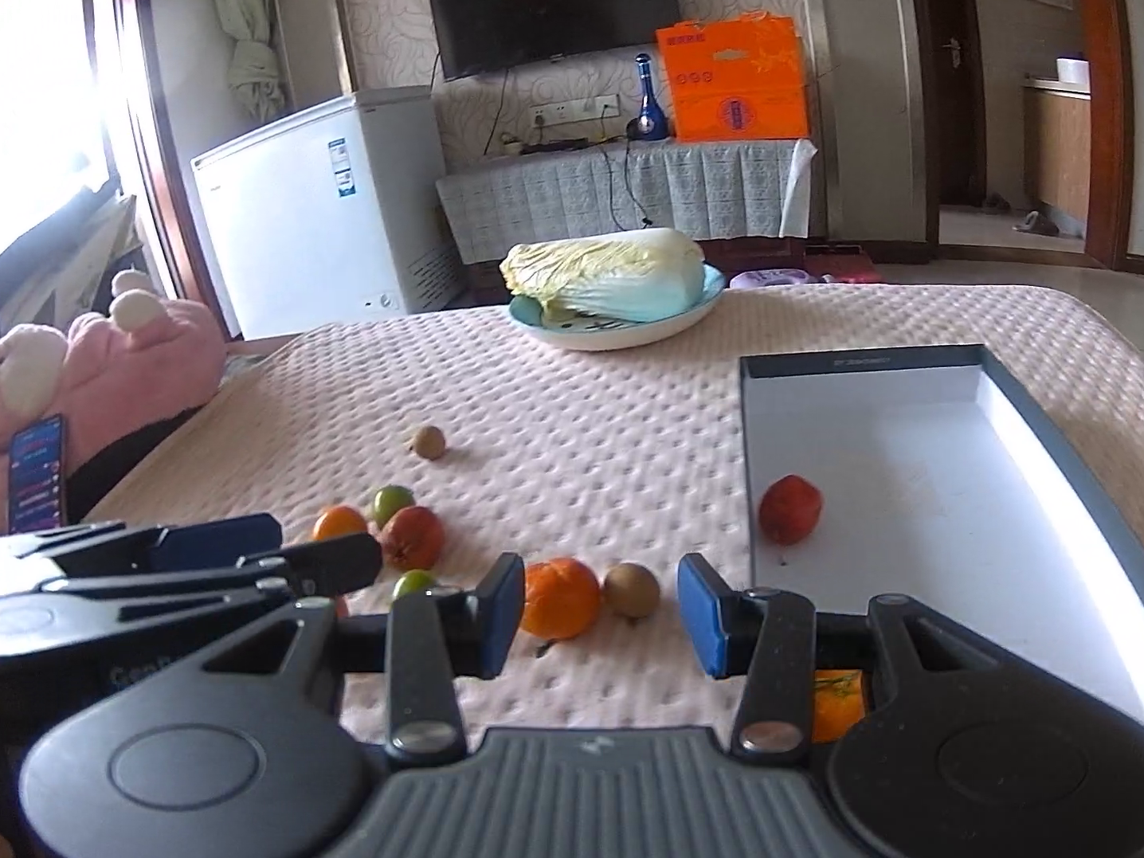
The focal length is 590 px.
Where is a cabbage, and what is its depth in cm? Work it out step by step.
Location: (632, 276)
Edges: (598, 235), (609, 317)
Apparent size = sqrt((609 - 598)^2 + (317 - 235)^2) = 83 px
Physical size ≈ 7.6 cm
Distance from the camera = focal length * physical size / apparent size = 590 * 7.6 / 83 = 54.0 cm
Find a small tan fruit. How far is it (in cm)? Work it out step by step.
Location: (632, 592)
Edges: (603, 591), (660, 591)
Apparent size = 660 - 603 = 57 px
Physical size ≈ 2.4 cm
Distance from the camera = focal length * physical size / apparent size = 590 * 2.4 / 57 = 24.8 cm
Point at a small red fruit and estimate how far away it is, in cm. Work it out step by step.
Location: (791, 505)
Edges: (770, 539), (808, 483)
Apparent size = sqrt((808 - 770)^2 + (539 - 483)^2) = 68 px
Physical size ≈ 3.2 cm
Distance from the camera = focal length * physical size / apparent size = 590 * 3.2 / 68 = 27.8 cm
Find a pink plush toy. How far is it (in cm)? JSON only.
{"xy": [123, 372], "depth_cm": 44.3}
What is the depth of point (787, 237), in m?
1.699
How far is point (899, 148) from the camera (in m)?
1.777
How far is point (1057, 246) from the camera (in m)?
2.033
